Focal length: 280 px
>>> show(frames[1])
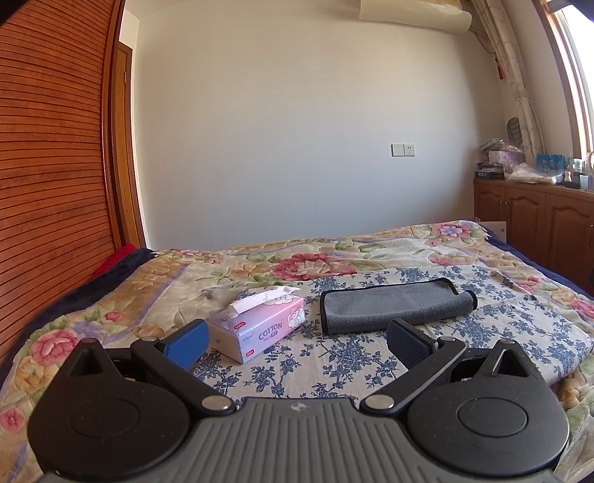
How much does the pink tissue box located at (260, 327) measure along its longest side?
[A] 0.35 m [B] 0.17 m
B
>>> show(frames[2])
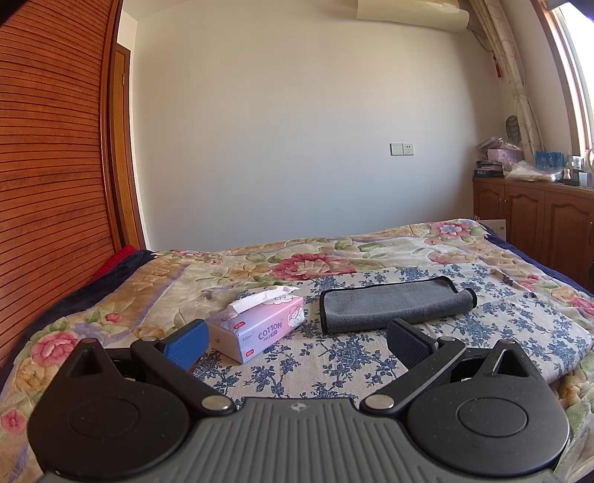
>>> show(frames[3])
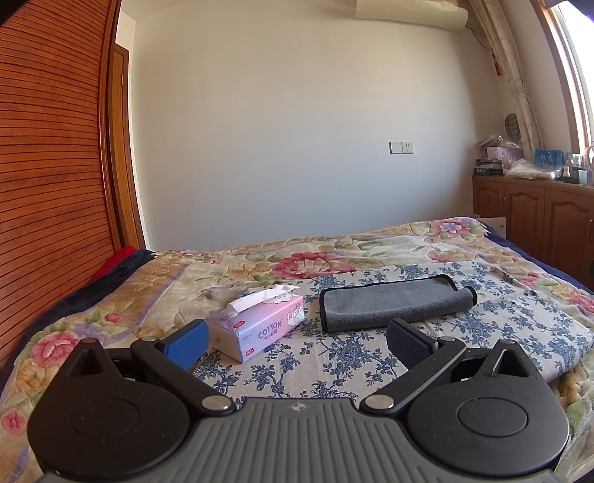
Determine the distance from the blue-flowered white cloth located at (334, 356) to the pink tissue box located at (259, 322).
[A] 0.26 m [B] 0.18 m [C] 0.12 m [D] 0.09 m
C
